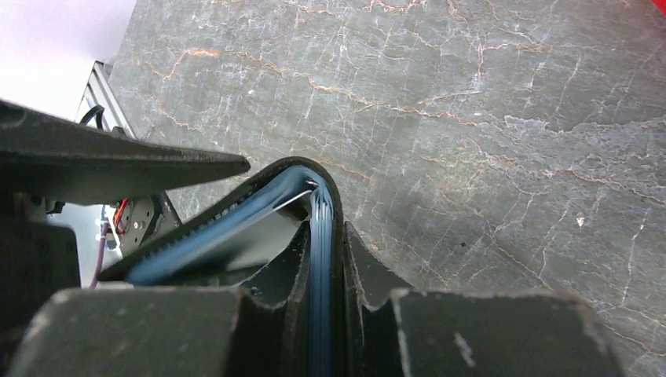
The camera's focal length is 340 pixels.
What's the camera's distance to the spot at (327,175) in m?
0.106
What's the z-distance of the spot at (75,325) from the camera in m?
0.032
Which of these two is further from the camera: the spot at (16,129), the spot at (628,344)?
spot at (628,344)
the depth at the spot at (109,66) in m?
0.586
Find the depth of the spot at (580,107). In m, please.
0.156
How far off is the spot at (574,261) from whoever took this picture in m?
0.151
Please estimate how far the spot at (75,325) lies from the spot at (574,261). In m, please.
0.180
